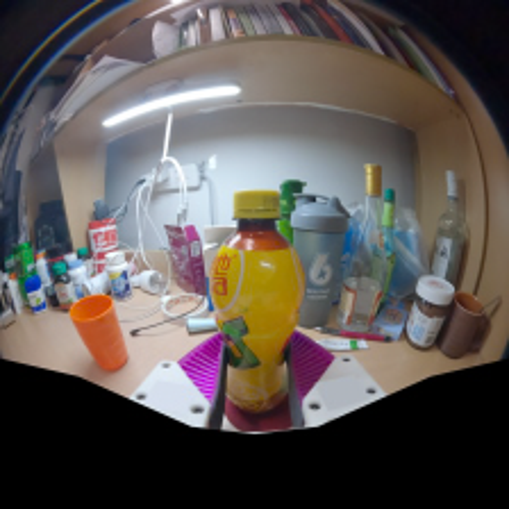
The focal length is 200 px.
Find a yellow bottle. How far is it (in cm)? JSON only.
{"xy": [257, 278], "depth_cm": 9.2}
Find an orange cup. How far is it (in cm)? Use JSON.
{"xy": [107, 344], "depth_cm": 17.8}
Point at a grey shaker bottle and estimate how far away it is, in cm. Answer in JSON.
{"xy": [321, 226], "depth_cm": 27.0}
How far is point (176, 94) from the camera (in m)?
0.259
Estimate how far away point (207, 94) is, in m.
0.285
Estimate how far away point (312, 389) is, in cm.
7.0
